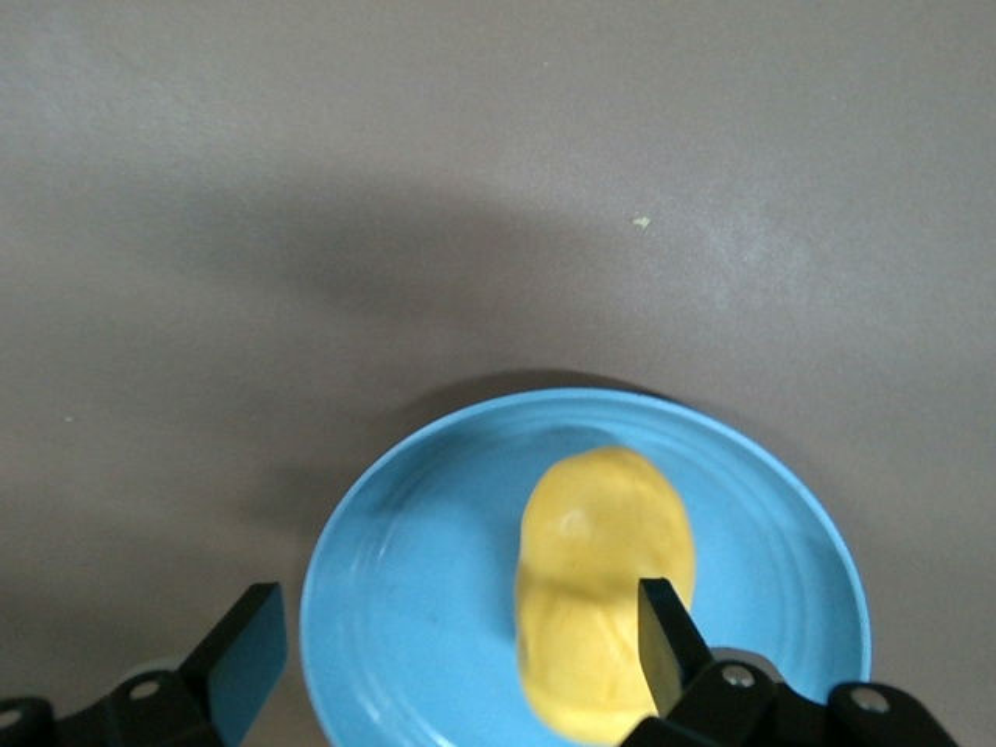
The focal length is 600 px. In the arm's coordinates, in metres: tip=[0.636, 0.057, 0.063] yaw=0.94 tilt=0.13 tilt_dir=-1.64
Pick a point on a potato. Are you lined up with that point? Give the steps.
Potato: at (604, 599)
Spot straight below the gripper: (486, 515)
Gap right in the image ≈ 0.039 m
Gap up in the image ≈ -0.004 m
Image right, in the arm's axes = (cos(yaw), sin(yaw)) = (cos(0.94), sin(0.94)) = (0.590, 0.808)
Image up, in the arm's axes = (-sin(yaw), cos(yaw)) = (-0.808, 0.590)
Move = gap right × image right + gap up × image up = 0.039 × (0.590, 0.808) + (-0.004) × (-0.808, 0.590) = (0.026, 0.029) m
New position = tip + move = (0.636, 0.057) + (0.026, 0.029) = (0.662, 0.086) m
Length of the move = √(0.026² + 0.029²) = 0.039 m
Lined up (within 0.02 m)? 0.039 ≥ 0.02, so no
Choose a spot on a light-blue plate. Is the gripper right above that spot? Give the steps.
Light-blue plate: at (405, 578)
Spot straight below the gripper: (486, 515)
Gap right in the image ≈ -0.031 m
Gap up in the image ≈ -0.025 m
Image right, in the arm's axes = (cos(yaw), sin(yaw)) = (cos(0.94), sin(0.94)) = (0.590, 0.808)
Image up, in the arm's axes = (-sin(yaw), cos(yaw)) = (-0.808, 0.590)
Move = gap right × image right + gap up × image up = -0.031 × (0.590, 0.808) + (-0.025) × (-0.808, 0.590) = (0.002, -0.040) m
New position = tip + move = (0.636, 0.057) + (0.002, -0.040) = (0.638, 0.017) m
Length of the move = √(0.002² + (-0.040)²) = 0.040 m
Lined up (within 0.02 m)? 0.040 ≥ 0.02, so no
